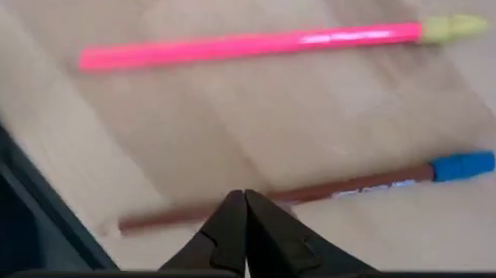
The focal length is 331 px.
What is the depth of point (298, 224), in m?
0.078
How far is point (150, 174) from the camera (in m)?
0.165
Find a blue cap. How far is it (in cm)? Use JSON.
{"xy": [463, 166], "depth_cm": 14.0}
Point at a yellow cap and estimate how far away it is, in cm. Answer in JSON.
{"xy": [450, 28], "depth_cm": 13.6}
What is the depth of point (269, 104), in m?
0.152
